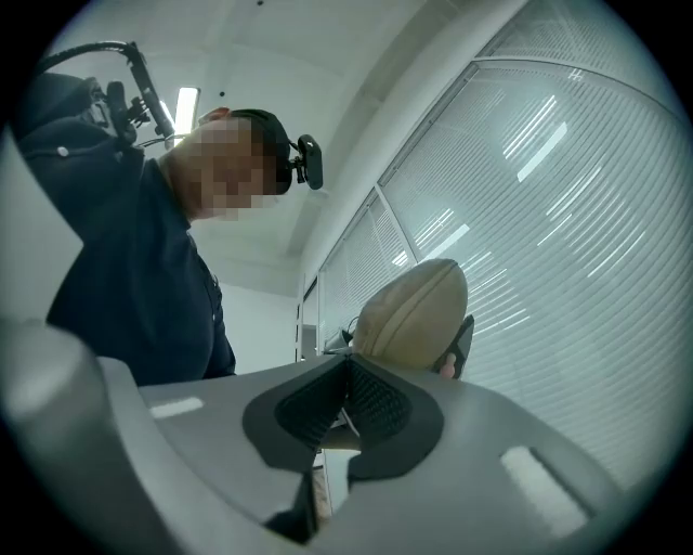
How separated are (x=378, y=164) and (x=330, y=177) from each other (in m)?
1.058

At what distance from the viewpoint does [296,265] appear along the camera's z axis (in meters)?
2.844

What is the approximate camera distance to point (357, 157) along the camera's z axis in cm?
146.9

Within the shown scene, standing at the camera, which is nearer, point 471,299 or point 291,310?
point 471,299

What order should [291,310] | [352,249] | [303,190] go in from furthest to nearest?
[291,310], [303,190], [352,249]

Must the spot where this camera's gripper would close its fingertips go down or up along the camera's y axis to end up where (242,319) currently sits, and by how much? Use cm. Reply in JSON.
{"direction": "down", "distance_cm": 57.3}

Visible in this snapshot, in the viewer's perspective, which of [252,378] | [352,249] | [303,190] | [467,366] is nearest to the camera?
[252,378]

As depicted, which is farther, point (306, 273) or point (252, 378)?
point (306, 273)

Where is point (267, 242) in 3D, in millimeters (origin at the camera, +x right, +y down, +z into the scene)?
(-1359, -529, 2587)

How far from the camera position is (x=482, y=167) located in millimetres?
420

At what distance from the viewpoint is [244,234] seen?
7.883 feet

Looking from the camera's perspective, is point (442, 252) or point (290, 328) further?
point (290, 328)

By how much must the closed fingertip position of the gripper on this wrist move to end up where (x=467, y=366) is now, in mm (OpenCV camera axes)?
(343, 211, 256)

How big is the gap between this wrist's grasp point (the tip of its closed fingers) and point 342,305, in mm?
1061

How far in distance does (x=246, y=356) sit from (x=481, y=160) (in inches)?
104.68

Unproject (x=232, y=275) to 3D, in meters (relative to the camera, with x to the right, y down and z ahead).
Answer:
(-1.767, 0.038, 2.191)

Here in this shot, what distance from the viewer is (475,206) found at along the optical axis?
441 mm

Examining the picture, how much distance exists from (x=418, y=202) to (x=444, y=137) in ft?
1.236

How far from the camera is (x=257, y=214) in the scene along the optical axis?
2.150m

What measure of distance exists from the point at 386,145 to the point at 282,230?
77.62 inches

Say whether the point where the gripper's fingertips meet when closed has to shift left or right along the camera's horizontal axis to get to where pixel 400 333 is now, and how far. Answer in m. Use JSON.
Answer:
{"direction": "right", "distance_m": 0.042}

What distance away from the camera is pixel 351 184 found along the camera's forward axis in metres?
1.454

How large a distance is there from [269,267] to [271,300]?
0.605 metres

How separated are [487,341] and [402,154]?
106.9cm

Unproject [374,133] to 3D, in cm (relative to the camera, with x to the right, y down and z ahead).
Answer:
(24.5, -131.0, 124.9)

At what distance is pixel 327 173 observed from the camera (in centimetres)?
185.3

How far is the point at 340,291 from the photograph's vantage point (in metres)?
1.239
